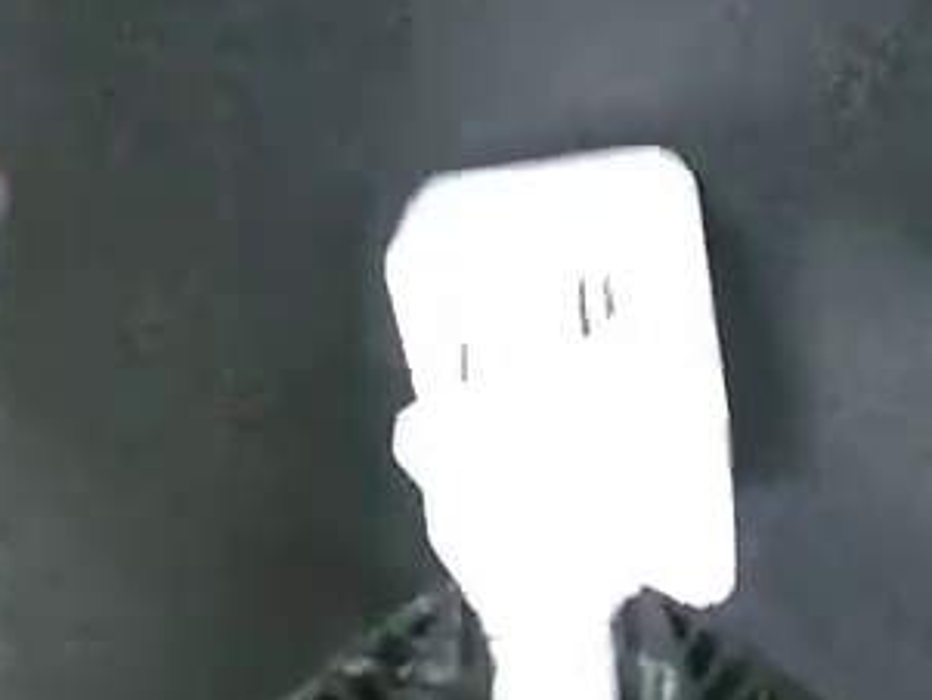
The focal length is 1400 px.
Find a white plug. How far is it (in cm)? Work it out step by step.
Pixel: (552, 295)
Edges: (424, 503), (728, 461)
Apparent size = √((728 - 424)² + (503 - 461)²) = 307 px
Real size ≈ 3.1 cm
Depth = focal length × real size / apparent size = 1400 × 3.1 / 307 = 14.1 cm
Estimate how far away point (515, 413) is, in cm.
13.0
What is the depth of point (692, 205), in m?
0.140
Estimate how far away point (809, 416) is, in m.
0.165
